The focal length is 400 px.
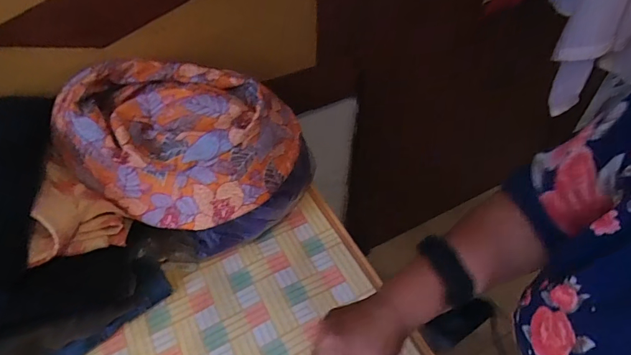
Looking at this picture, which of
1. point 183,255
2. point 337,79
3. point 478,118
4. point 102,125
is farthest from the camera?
point 478,118

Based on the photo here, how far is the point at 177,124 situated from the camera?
1.452 ft

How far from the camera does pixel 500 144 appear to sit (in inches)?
52.93

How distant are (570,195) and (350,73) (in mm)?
595

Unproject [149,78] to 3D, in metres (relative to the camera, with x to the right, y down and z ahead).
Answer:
(-0.196, -0.117, 0.472)

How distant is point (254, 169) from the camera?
0.457m

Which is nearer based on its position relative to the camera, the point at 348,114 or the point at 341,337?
the point at 341,337

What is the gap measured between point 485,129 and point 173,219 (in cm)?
107.6

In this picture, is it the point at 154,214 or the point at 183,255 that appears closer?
the point at 154,214

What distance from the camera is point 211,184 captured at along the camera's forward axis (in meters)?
0.440

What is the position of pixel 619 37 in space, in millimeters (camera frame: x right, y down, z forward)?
(554, -256, 732)

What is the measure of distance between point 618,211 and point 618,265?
0.102 ft

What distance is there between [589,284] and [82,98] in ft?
1.578

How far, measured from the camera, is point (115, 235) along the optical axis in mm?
437

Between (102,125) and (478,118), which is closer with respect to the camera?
(102,125)

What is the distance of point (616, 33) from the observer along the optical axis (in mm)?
721

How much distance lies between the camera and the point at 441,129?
1.173m

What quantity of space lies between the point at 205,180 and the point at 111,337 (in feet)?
0.776

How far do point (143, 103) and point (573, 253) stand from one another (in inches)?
16.72

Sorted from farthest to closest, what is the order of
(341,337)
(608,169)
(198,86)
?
(198,86), (341,337), (608,169)

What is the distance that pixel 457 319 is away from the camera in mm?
377

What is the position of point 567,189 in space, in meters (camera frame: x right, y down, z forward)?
(0.201, 0.009, 0.319)

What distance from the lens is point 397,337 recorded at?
1.157ft
